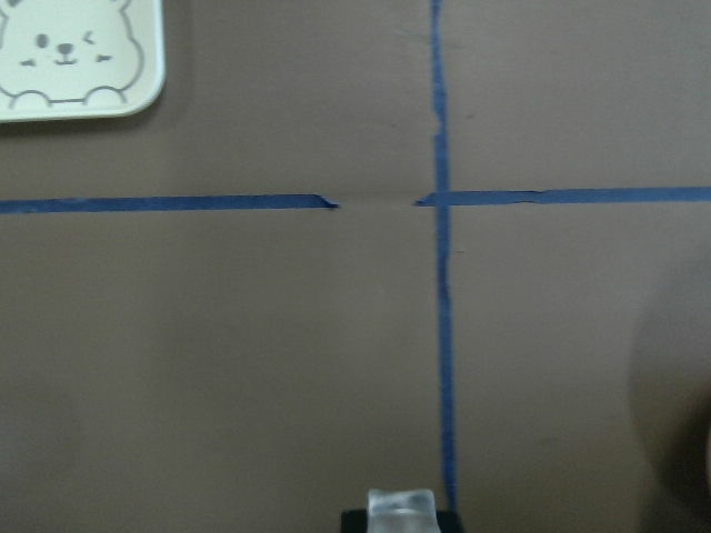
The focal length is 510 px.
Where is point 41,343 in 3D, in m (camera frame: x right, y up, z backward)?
(-0.229, -0.057, -0.372)

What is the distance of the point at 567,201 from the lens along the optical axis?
35.9 centimetres

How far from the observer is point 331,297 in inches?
14.37

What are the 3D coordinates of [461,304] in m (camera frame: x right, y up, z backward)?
(0.074, -0.028, -0.362)

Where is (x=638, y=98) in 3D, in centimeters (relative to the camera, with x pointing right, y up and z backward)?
(19.6, 11.6, -35.7)

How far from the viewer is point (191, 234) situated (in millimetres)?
368

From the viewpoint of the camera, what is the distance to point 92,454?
37.1 centimetres

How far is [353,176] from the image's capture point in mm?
364

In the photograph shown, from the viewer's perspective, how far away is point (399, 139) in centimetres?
36.3

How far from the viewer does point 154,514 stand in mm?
369

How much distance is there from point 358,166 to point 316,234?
5.7cm

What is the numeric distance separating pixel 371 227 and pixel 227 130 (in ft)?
0.408

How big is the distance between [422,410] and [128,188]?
0.264m

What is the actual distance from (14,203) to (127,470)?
21.0 centimetres

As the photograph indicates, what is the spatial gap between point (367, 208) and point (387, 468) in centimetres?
18.5

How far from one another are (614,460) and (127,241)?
1.240 feet

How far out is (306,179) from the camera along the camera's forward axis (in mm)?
365

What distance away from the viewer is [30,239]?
372 millimetres
